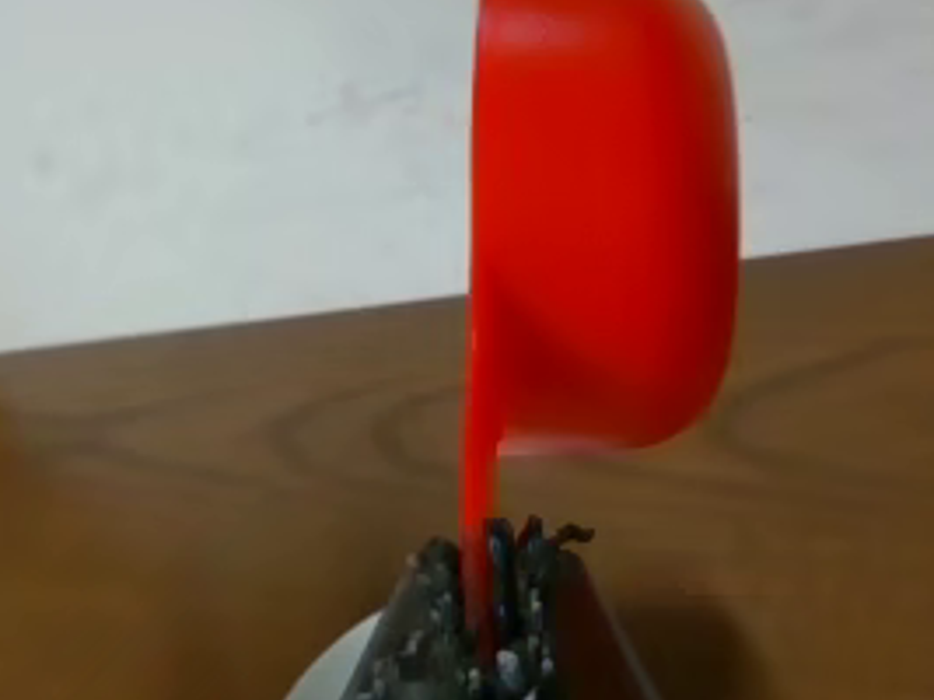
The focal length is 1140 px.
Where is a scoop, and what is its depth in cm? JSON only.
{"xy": [599, 306], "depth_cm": 10.0}
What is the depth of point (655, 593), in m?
0.456
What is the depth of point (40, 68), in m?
0.712
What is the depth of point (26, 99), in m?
0.739
